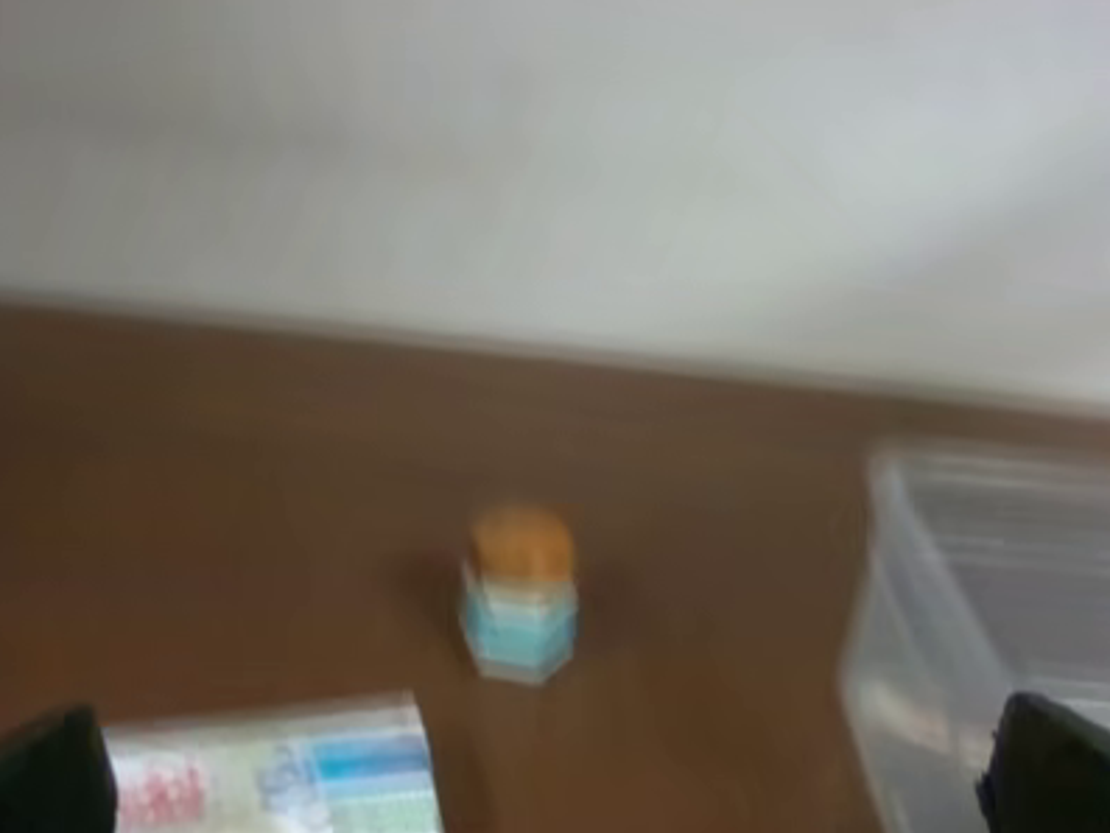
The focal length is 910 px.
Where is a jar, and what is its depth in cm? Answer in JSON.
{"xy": [518, 594], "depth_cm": 33.8}
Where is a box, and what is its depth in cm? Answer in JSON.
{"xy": [278, 812], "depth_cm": 26.3}
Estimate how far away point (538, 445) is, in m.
0.533
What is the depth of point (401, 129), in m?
0.578
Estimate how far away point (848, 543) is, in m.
0.474
